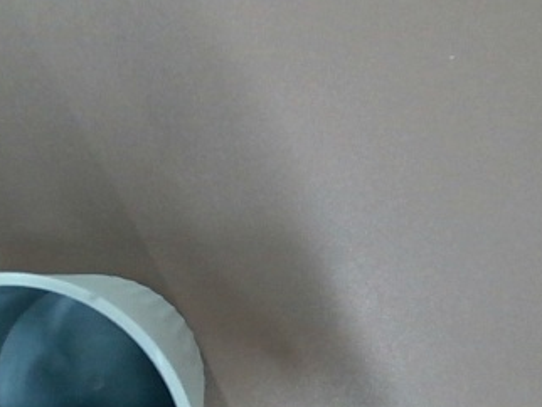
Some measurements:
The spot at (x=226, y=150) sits 0.229 metres from the camera.
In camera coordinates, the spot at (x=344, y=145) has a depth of 0.232 metres.
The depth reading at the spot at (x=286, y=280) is 0.227 metres.
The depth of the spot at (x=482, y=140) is 0.234 metres.
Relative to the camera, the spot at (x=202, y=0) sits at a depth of 0.233 metres.
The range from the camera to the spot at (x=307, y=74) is 0.233 metres.
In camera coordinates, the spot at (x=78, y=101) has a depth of 0.228 metres.
